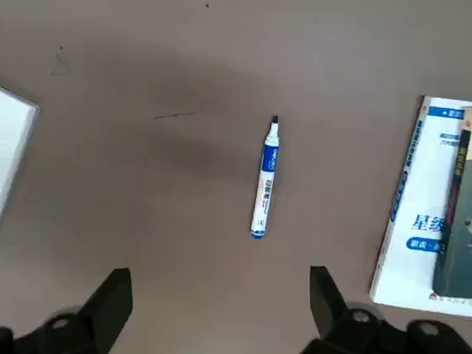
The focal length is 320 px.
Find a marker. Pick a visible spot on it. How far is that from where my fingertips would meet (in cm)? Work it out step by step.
Where the fingertips would meet: pixel (223, 270), depth ≈ 15.6 cm
Marker: pixel (266, 181), depth ≈ 33.5 cm
Forward = object depth - fingertip depth = 33.5 - 15.6 = 17.9 cm
Right of the fingertips ≈ 3.5 cm
Down from the fingertips ≈ -3.1 cm
Straight-line distance = √(forward² + right² + down²) = √(17.9² + 3.5² + (-3.1)²) = 18.5 cm
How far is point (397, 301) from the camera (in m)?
0.365
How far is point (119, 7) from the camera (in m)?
0.308
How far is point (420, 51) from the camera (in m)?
0.303
